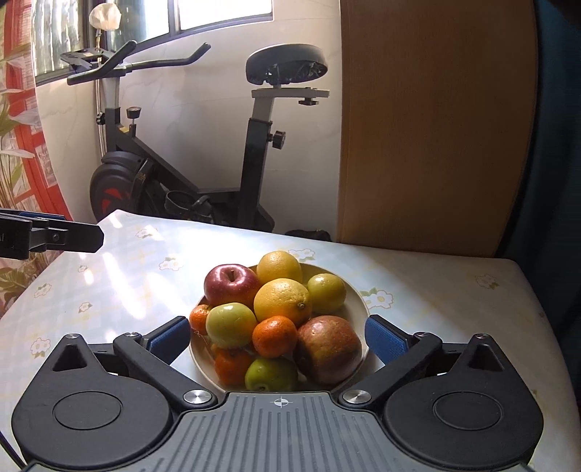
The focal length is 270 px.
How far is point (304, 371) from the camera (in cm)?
22.8
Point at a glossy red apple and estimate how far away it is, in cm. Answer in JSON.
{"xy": [231, 285], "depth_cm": 28.3}
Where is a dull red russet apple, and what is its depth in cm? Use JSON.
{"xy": [328, 349], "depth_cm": 21.2}
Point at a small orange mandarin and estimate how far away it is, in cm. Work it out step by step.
Location: (275, 336)
Opposite edges: (252, 342), (297, 331)
Apparent span = sqrt((297 - 252)^2 + (342 - 331)^2) = 46 px
Physical span ≈ 3.7 cm
Depth = focal length * physical span / apparent span = 270 * 3.7 / 46 = 21.7 cm
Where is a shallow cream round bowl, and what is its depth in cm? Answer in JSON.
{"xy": [358, 296], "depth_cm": 30.2}
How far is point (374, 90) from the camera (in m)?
0.305
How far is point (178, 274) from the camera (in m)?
0.390
